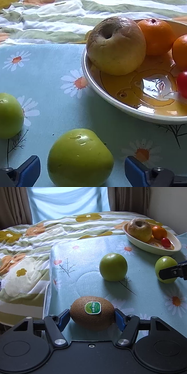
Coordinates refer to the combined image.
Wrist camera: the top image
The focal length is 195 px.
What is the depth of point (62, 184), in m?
0.133
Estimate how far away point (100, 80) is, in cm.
22.9
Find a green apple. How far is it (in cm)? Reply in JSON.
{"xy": [79, 158], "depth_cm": 12.5}
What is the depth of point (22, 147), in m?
0.215
